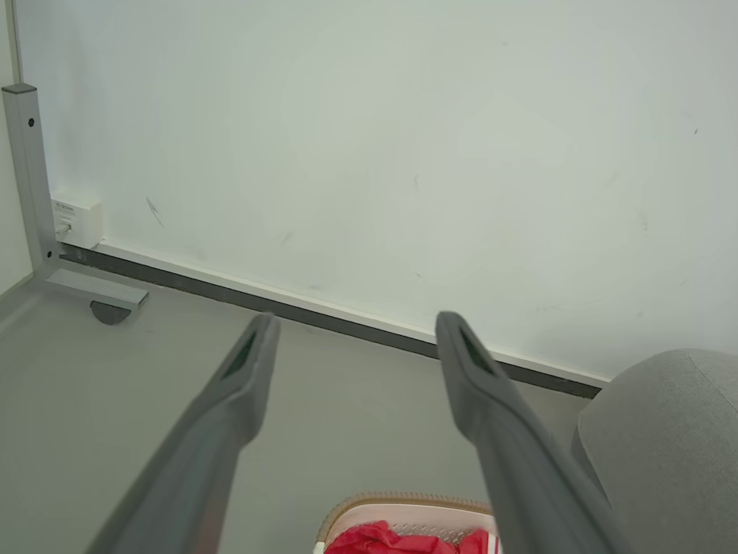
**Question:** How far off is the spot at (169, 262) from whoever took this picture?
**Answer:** 80.0 cm.

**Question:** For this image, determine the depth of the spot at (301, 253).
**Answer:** 79.3 cm.

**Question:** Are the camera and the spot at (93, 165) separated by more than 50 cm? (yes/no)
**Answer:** Yes.

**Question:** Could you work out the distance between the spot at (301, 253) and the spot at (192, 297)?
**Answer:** 27.1 cm.

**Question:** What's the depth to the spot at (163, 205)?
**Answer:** 74.3 cm.

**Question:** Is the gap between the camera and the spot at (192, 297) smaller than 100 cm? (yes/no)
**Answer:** Yes.

